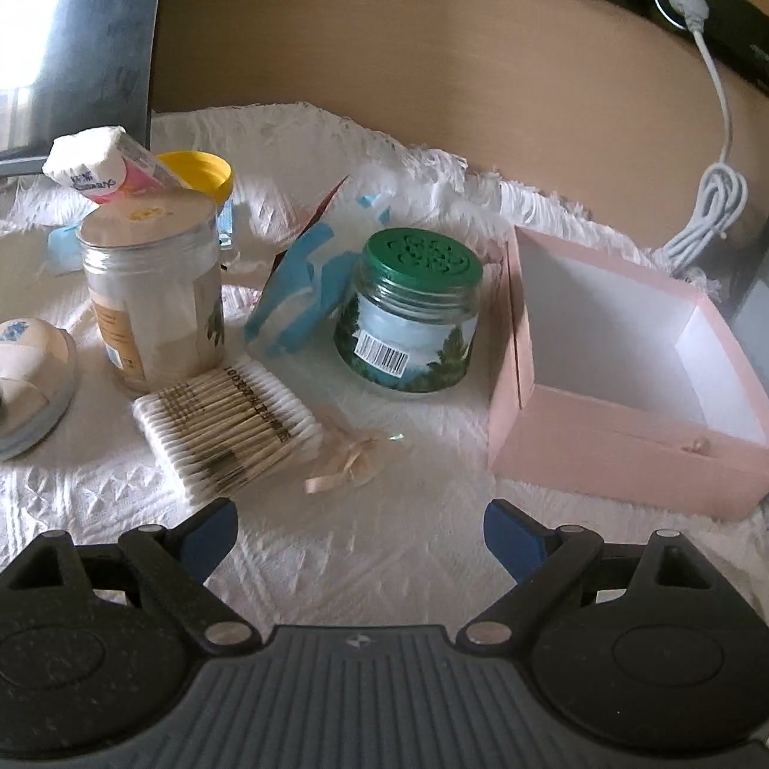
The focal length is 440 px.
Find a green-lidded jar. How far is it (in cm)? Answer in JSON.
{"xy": [412, 314], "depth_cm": 21.6}
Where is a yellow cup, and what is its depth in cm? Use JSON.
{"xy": [202, 169], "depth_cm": 26.1}
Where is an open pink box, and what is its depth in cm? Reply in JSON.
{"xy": [631, 379], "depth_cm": 30.4}
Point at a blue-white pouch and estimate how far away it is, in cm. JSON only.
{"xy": [306, 290], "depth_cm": 23.5}
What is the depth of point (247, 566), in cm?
17.6
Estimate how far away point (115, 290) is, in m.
0.18
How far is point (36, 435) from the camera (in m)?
0.19
